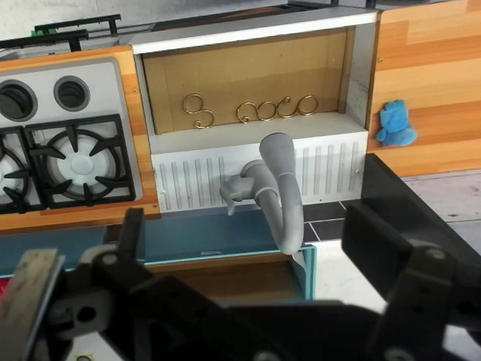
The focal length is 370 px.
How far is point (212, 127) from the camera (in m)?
0.647
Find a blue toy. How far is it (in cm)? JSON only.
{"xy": [396, 123], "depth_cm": 51.1}
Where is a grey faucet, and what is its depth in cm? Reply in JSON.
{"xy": [291, 203], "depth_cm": 33.0}
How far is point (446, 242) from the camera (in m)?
0.382
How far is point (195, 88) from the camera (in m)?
0.619
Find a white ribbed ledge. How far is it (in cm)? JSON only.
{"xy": [331, 173], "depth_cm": 55.7}
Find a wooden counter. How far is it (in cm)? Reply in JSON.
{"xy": [456, 108], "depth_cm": 52.3}
